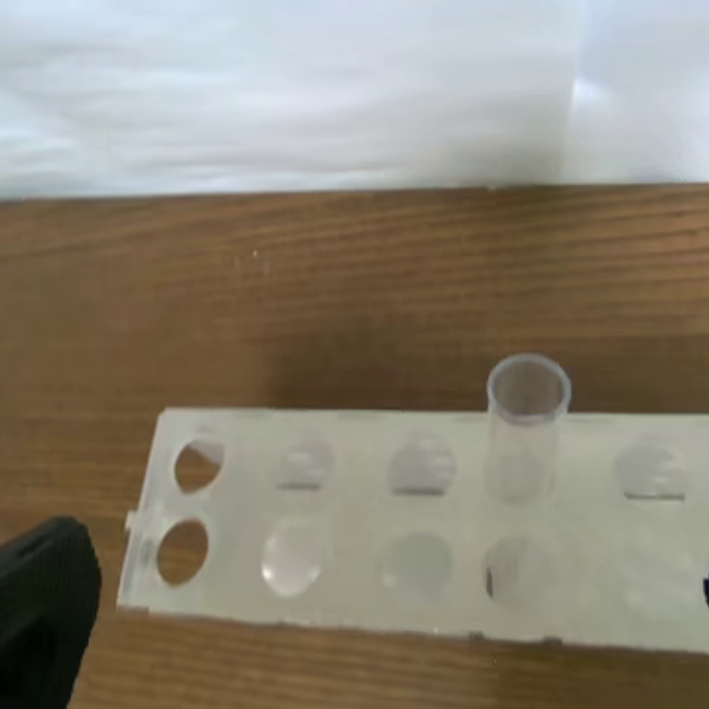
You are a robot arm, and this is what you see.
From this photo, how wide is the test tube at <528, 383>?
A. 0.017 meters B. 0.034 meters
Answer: A
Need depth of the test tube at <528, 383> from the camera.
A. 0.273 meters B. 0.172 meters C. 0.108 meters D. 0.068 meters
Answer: B
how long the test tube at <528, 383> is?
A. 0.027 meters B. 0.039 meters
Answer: B
